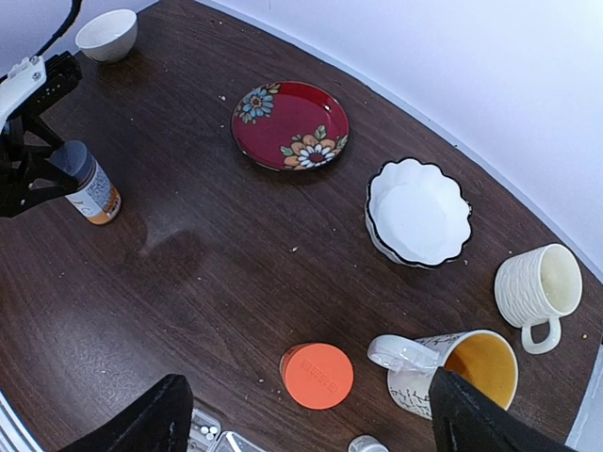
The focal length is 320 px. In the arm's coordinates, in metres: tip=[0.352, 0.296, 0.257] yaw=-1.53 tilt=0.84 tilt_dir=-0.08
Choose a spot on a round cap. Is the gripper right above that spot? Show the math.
Round cap: at (318, 371)
Going straight down, the gripper lands at: (288, 375)
Offset right in the picture ≈ 0.023 m
Offset up in the picture ≈ 0.002 m
Picture right, in the arm's axes = (cos(yaw), sin(yaw)) = (cos(-1.53), sin(-1.53)) = (0.041, -0.999)
Picture up, in the arm's axes = (-sin(yaw), cos(yaw)) = (0.999, 0.041)
Move = offset right × picture right + offset up × picture up = 0.023 × (0.041, -0.999) + 0.002 × (0.999, 0.041) = (0.003, -0.023) m
Target = tip + move = (0.352, 0.296) + (0.003, -0.023) = (0.355, 0.273) m
Distance to move = √(0.003² + (-0.023)²) = 0.023 m
Lined up (within 0.02 m)? 0.023 ≥ 0.02, so no
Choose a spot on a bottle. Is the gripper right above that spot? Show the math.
Bottle: at (97, 200)
Going straight down, the gripper lands at: (288, 375)
Offset right in the picture ≈ -0.211 m
Offset up in the picture ≈ 0.164 m
Picture right, in the arm's axes = (cos(yaw), sin(yaw)) = (cos(-1.53), sin(-1.53)) = (0.041, -0.999)
Picture up, in the arm's axes = (-sin(yaw), cos(yaw)) = (0.999, 0.041)
Move = offset right × picture right + offset up × picture up = -0.211 × (0.041, -0.999) + 0.164 × (0.999, 0.041) = (0.155, 0.218) m
Target = tip + move = (0.352, 0.296) + (0.155, 0.218) = (0.507, 0.514) m
Distance to move = √(0.155² + 0.218²) = 0.267 m
Lined up (within 0.02 m)? 0.267 ≥ 0.02, so no
